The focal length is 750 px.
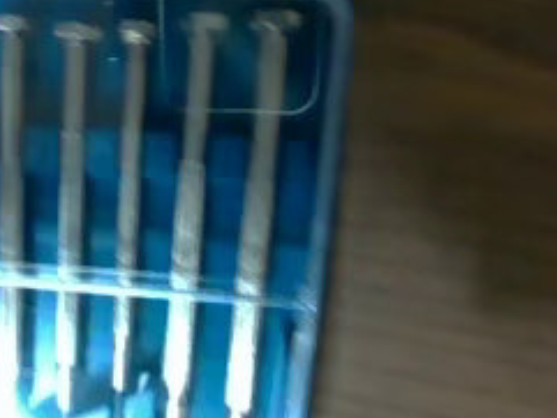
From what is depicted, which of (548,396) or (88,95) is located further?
(548,396)

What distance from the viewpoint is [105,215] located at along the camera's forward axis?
0.402ft

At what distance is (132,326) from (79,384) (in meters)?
0.015

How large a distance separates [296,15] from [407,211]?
0.037 meters

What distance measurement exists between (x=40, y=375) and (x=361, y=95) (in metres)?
0.072

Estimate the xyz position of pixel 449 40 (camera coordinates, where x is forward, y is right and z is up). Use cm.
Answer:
(12.6, 2.5, 2.6)

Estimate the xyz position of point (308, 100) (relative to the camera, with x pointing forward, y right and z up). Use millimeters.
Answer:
(123, 4, 17)

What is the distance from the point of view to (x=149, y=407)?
0.132m

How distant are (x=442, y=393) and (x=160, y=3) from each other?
0.082m

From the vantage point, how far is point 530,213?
133mm

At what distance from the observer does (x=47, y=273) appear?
0.407 ft

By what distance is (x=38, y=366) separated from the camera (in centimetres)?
12.8

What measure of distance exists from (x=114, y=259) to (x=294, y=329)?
0.109ft

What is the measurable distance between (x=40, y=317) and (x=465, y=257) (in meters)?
0.072

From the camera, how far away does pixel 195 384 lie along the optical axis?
13.2 centimetres

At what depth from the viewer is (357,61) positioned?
4.92 inches

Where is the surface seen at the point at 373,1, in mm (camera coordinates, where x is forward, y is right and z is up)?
(123, 13, 32)

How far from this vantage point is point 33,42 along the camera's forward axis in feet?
0.381

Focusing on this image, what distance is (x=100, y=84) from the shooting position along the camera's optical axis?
118 millimetres
